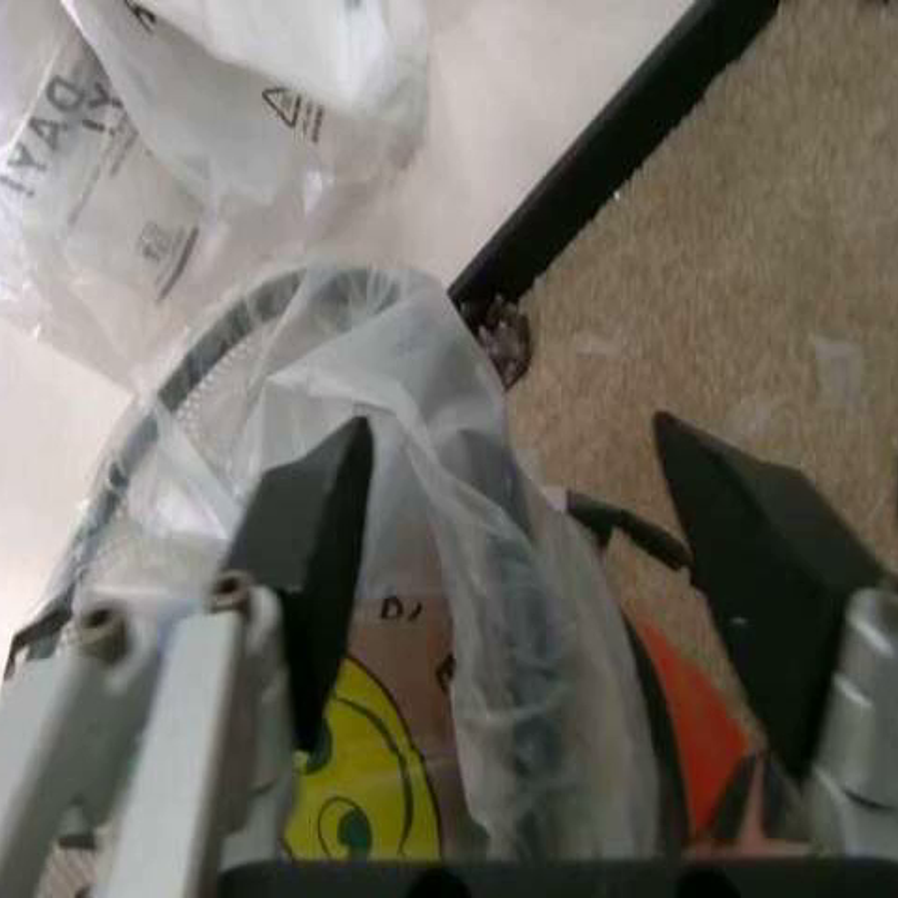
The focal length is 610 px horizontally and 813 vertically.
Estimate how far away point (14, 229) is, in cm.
30.5
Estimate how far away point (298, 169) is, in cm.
36.6
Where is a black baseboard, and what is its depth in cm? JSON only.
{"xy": [524, 244], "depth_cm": 47.5}
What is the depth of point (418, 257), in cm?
46.3
